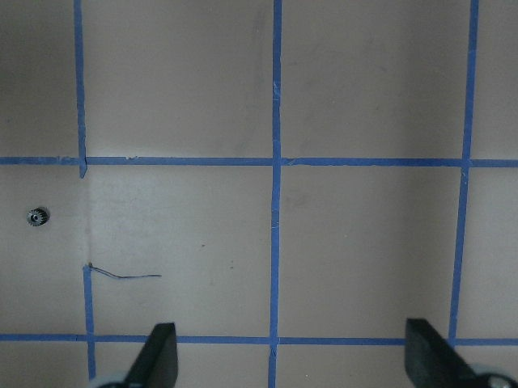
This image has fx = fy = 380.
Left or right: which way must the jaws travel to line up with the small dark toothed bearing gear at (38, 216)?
Left.
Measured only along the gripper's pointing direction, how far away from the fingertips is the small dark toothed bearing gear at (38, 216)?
About 32 centimetres.
